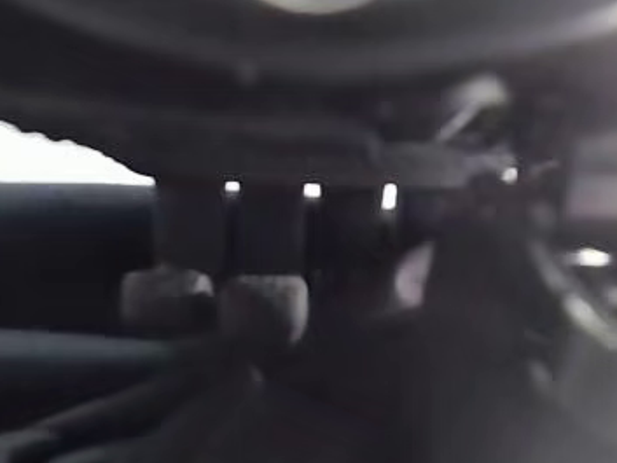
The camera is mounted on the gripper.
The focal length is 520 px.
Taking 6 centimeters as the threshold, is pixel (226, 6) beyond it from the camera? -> No
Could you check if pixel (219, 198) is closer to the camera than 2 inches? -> No
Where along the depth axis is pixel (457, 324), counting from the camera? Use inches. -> Somewhere near 2.7 inches.
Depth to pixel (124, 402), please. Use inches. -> I'd estimate 3.3 inches.
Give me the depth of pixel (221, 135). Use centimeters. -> The camera is 6.1 centimeters from pixel (221, 135).
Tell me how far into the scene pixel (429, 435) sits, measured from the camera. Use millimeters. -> The camera is 70 millimeters from pixel (429, 435).
